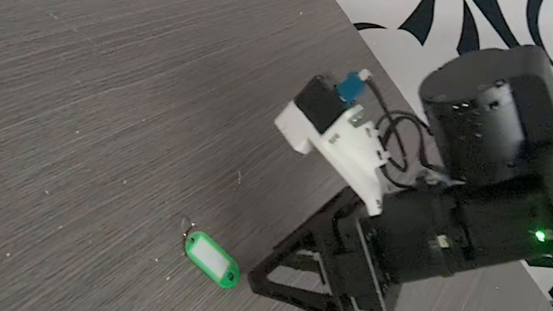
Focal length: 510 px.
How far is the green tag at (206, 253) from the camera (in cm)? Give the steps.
Real size ≈ 5.0 cm
Edges: (187, 236), (237, 282)
Apparent size = √((237 − 187)² + (282 − 236)²) = 68 px
Depth = focal length × real size ÷ apparent size = 510 × 5.0 ÷ 68 = 37.5 cm
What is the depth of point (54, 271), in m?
0.31
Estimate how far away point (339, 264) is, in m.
0.31
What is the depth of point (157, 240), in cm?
36.5
